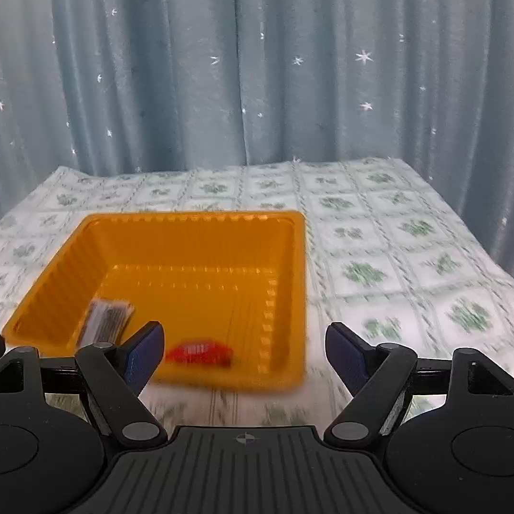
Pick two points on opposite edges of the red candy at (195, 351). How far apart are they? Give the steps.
Actual size ≈ 4.9 cm
Edges: (171, 350), (232, 354)
Apparent size = √((232 − 171)² + (354 − 350)²) = 61 px
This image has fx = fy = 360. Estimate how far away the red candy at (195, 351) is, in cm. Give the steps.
Depth = focal length × actual size ÷ apparent size = 360 × 4.9 ÷ 61 = 28.9 cm
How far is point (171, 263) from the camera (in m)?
0.430
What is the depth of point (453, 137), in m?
0.732
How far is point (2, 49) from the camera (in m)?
0.585
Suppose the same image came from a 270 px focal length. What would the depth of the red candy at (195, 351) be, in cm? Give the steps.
Depth = focal length × actual size ÷ apparent size = 270 × 4.9 ÷ 61 = 21.7 cm
